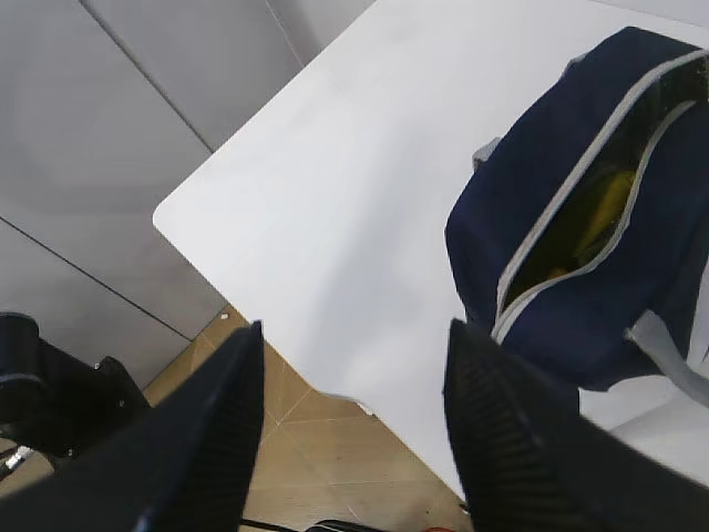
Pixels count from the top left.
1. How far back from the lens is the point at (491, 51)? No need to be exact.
Approx. 29 in.
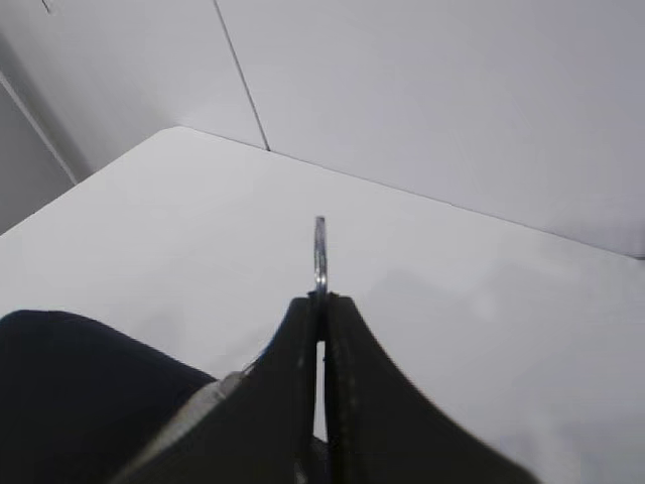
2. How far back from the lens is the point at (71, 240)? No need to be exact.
Approx. 22 in.
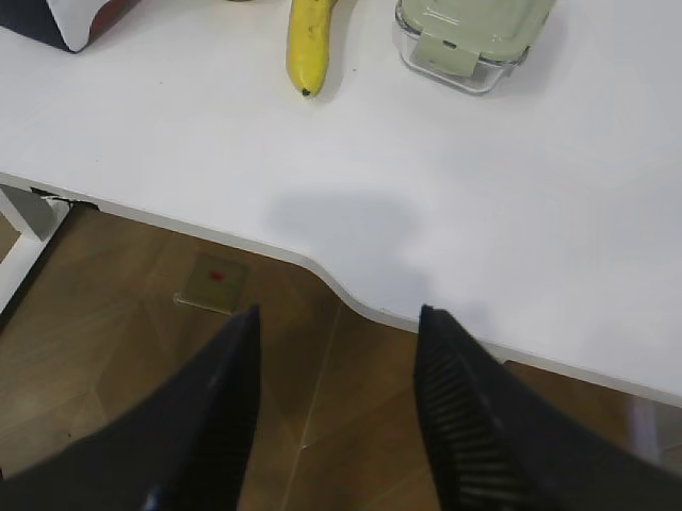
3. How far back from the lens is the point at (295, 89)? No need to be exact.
Approx. 16 in.
